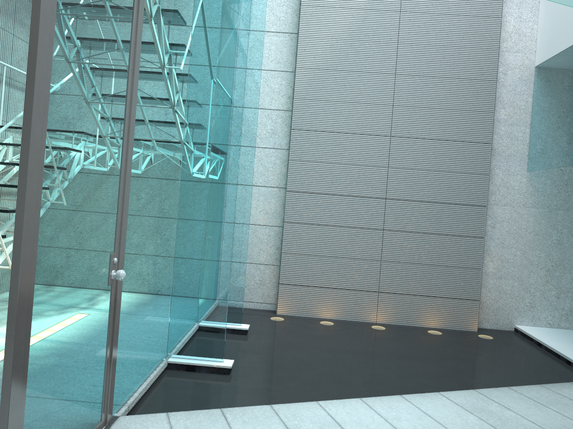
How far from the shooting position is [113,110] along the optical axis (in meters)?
2.10

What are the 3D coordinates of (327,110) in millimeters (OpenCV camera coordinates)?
(404, -863, 4944)

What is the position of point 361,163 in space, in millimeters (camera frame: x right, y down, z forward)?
(742, -338, 4929)

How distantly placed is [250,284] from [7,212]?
2.57 m

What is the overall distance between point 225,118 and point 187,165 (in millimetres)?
396

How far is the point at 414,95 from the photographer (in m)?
4.91

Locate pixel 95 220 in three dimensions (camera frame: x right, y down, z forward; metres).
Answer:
(-0.77, 0.09, 2.00)

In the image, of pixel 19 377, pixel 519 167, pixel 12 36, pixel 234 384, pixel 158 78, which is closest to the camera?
pixel 19 377

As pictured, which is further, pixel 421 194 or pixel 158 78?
pixel 421 194

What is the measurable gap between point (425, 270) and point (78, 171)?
384 centimetres

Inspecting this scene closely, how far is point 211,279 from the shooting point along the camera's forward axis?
3262 mm

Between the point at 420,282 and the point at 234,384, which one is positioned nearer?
the point at 234,384

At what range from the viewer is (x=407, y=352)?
4000 mm

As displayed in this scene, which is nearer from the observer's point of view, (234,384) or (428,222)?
(234,384)

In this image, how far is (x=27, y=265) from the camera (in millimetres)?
1506

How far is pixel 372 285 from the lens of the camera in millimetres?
4916

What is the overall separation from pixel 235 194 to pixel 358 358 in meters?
1.60

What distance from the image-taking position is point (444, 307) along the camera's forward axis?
4891 millimetres

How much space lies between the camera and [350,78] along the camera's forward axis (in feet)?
16.2

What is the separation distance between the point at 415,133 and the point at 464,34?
110 centimetres

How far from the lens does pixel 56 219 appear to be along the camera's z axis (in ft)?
5.51

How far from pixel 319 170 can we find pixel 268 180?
56 centimetres

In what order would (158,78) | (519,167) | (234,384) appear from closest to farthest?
(158,78) → (234,384) → (519,167)
